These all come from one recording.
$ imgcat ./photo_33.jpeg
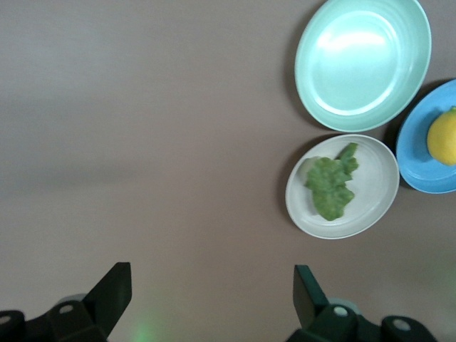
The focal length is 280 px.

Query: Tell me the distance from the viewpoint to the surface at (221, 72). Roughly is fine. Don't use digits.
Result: Forty centimetres
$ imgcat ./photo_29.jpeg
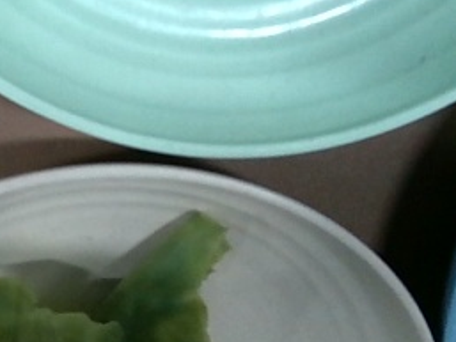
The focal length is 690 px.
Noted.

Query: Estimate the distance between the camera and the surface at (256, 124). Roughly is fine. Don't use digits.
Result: Seventeen centimetres
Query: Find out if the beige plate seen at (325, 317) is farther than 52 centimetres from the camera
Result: No
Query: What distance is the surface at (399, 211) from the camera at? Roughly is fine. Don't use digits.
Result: Twenty-one centimetres
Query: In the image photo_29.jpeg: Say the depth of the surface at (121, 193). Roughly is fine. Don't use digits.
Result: Eighteen centimetres
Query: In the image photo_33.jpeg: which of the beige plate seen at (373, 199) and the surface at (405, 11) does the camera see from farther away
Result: The beige plate seen at (373, 199)
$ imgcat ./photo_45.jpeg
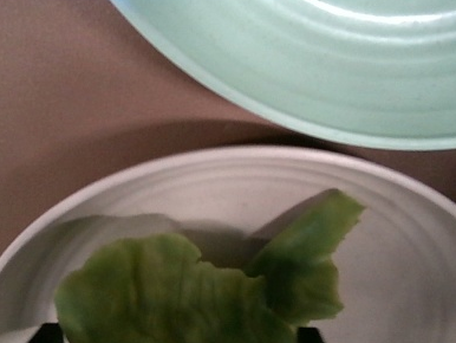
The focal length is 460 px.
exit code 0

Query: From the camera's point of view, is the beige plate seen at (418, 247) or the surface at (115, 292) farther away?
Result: The beige plate seen at (418, 247)
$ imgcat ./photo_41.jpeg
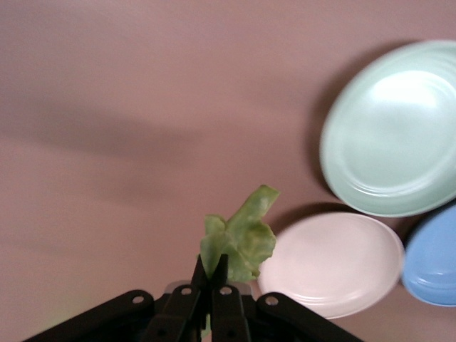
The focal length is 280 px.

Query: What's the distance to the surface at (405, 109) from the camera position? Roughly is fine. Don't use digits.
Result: Thirty-one centimetres
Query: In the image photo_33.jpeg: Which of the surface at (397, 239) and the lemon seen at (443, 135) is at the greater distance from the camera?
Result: The surface at (397, 239)
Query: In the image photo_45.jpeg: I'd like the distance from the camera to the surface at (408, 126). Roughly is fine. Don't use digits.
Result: Thirteen centimetres
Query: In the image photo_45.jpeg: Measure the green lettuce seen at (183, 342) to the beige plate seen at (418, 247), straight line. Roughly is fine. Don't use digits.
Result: Nine centimetres
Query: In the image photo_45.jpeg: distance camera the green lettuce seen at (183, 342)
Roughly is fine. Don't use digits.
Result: Thirteen centimetres
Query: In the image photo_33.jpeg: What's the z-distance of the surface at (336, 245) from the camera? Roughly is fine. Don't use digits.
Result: Fifty-four centimetres
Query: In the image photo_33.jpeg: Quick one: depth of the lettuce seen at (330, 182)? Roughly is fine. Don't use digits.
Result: Forty-four centimetres
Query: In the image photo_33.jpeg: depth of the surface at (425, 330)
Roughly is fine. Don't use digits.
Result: Nine centimetres
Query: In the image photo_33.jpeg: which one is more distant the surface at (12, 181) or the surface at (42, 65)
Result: The surface at (12, 181)
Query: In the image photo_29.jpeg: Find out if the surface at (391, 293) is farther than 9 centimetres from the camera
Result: Yes
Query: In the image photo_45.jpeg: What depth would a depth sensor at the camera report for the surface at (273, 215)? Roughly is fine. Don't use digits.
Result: Fifteen centimetres
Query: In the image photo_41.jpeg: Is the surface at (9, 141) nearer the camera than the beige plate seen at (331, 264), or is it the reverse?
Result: The surface at (9, 141)
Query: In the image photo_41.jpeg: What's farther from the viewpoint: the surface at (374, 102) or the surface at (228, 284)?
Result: The surface at (374, 102)
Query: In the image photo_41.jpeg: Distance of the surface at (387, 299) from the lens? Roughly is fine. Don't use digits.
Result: Forty-four centimetres
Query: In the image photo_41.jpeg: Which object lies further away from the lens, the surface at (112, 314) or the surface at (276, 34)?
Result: The surface at (276, 34)
